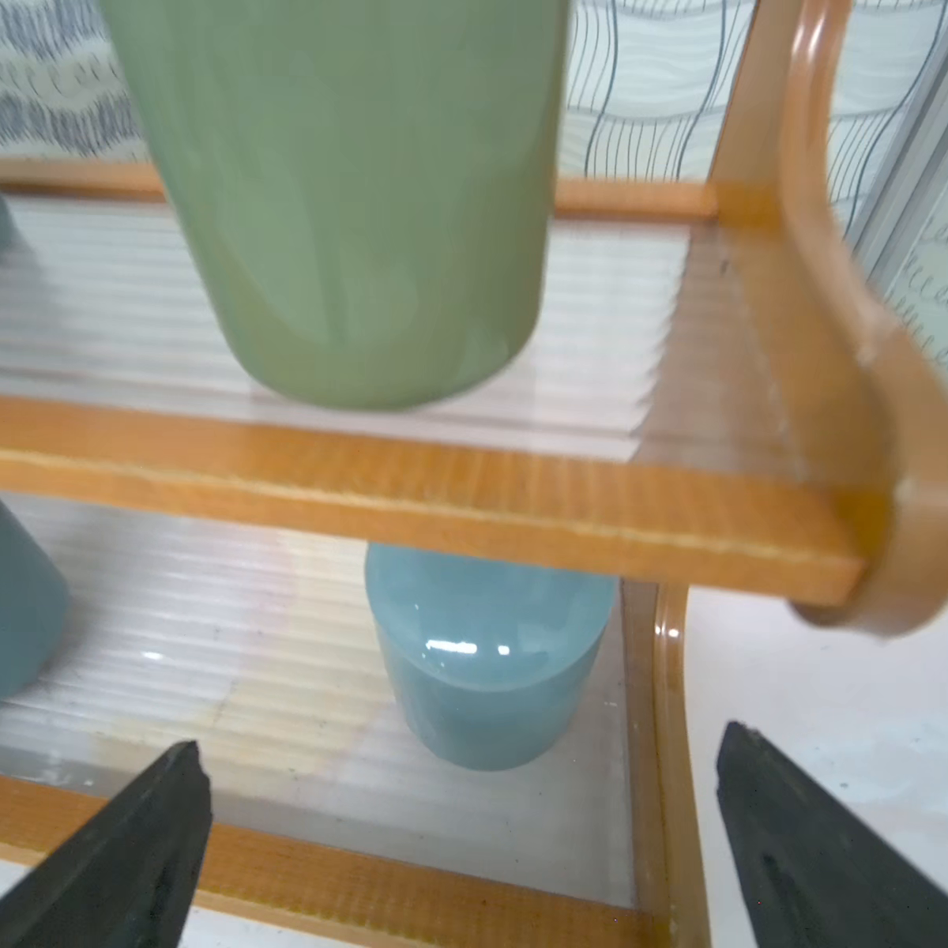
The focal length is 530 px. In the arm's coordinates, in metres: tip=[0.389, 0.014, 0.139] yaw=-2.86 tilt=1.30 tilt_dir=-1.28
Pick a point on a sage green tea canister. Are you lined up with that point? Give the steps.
Sage green tea canister: pixel (352, 126)
Going straight down, the gripper lands at: (465, 899)
Gap right in the picture ≈ -0.014 m
Gap up in the picture ≈ 0.045 m
Picture right, in the arm's axes = (cos(yaw), sin(yaw)) = (cos(-2.86), sin(-2.86)) = (-0.961, -0.278)
Picture up, in the arm's axes = (-sin(yaw), cos(yaw)) = (0.278, -0.961)
Move = gap right × picture right + gap up × picture up = -0.014 × (-0.961, -0.278) + 0.045 × (0.278, -0.961) = (0.026, -0.039) m
Goal = tip + move = (0.389, 0.014) + (0.026, -0.039) = (0.415, -0.025) m
Length of the move = √(0.026² + (-0.039)²) = 0.047 m
Lined up (within 0.02 m)? 0.047 ≥ 0.02, so no
